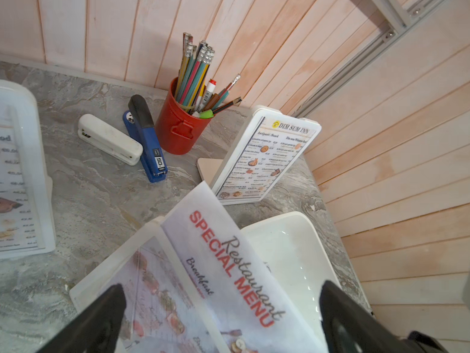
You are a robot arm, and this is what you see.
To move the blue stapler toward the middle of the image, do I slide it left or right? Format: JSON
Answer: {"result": "right"}
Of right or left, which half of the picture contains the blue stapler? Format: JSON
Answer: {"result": "left"}
